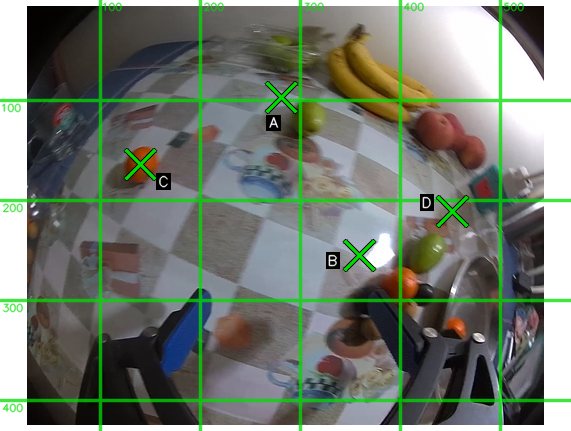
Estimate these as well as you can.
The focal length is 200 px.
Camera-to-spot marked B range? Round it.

It's roughly 18 cm from the lens.

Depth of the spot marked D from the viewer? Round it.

23 cm.

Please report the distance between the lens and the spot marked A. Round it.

About 22 cm.

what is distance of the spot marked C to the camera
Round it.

That's 14 cm.

